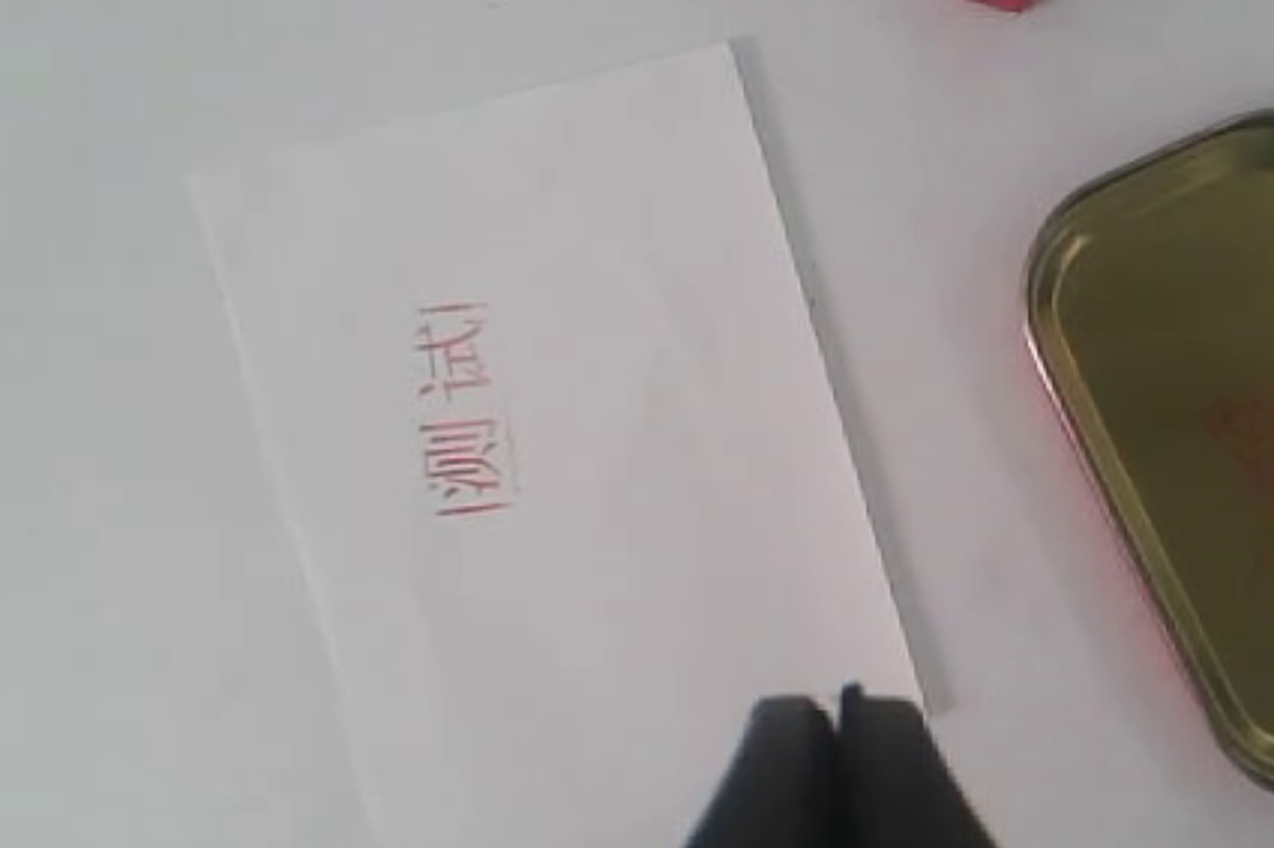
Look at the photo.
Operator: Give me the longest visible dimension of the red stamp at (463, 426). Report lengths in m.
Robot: 0.040 m end to end.
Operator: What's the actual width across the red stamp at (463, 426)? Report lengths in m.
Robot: Best guess: 0.014 m.
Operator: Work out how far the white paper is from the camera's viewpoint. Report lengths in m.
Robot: That's 0.286 m.
